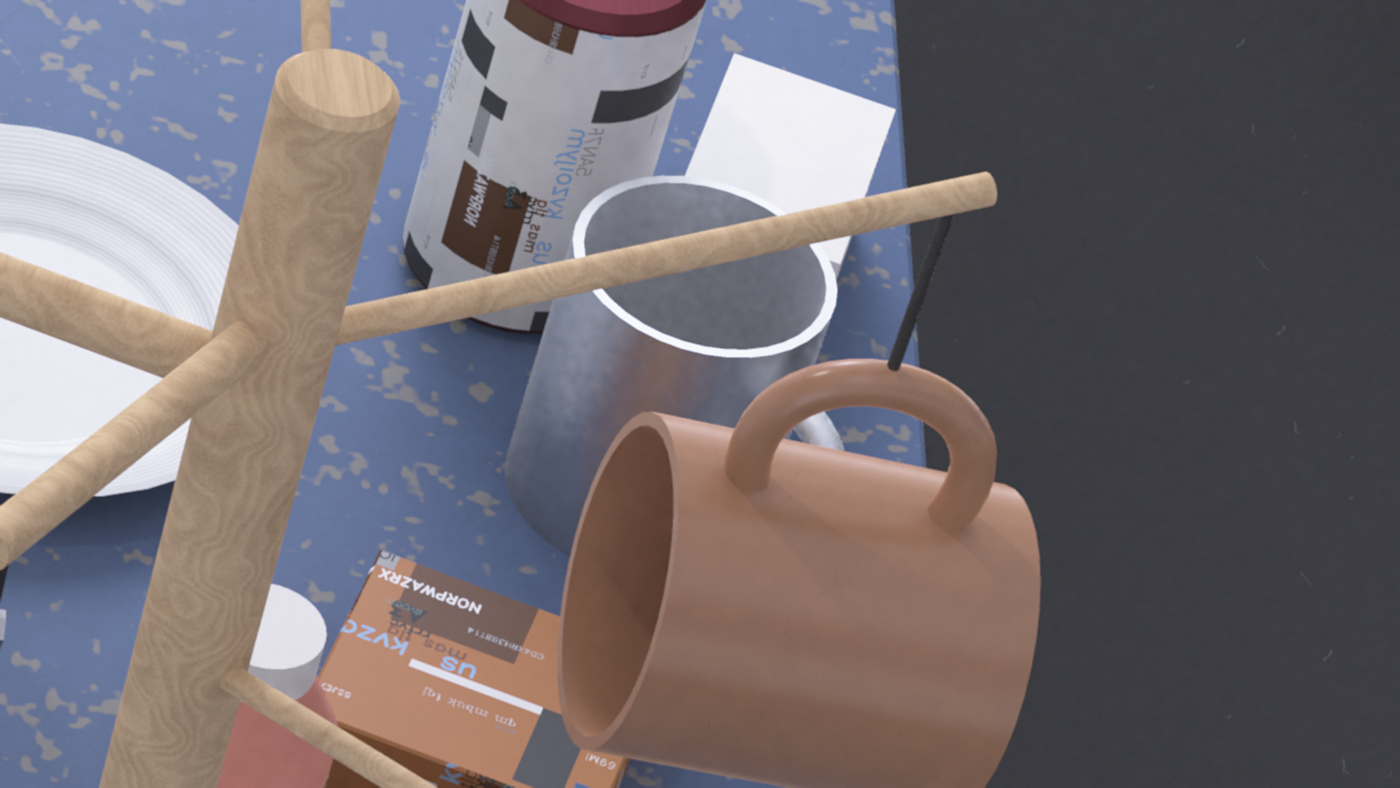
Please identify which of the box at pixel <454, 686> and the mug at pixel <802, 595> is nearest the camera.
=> The mug is closer to the camera.
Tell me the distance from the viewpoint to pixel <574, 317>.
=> The depth is 1.56 m.
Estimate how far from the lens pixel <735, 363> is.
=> Roughly 1.54 m.
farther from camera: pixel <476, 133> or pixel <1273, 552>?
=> Pixel <1273, 552> is the farther one.
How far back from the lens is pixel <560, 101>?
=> It's roughly 1.60 m from the lens.
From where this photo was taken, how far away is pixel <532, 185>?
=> Maybe 1.62 m.
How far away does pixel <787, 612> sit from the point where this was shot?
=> Pixel <787, 612> sits about 1.18 m away.
